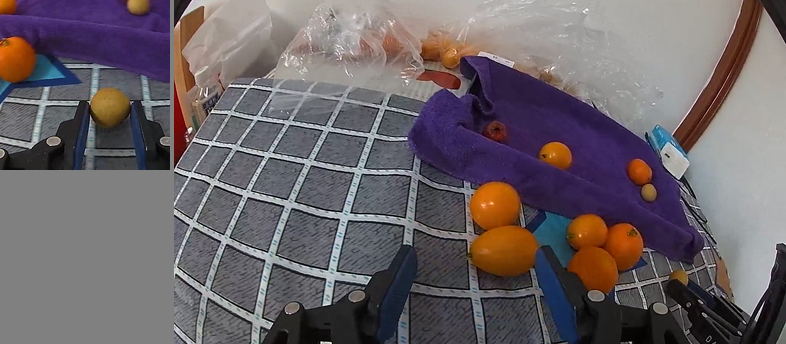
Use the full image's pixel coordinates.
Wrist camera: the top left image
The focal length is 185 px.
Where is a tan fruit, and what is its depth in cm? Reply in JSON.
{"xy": [110, 107], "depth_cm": 10.8}
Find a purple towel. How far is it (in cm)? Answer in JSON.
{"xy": [76, 23], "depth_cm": 15.2}
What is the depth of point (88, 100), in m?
0.145
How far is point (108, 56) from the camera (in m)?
0.160
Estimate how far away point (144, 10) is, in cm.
20.4
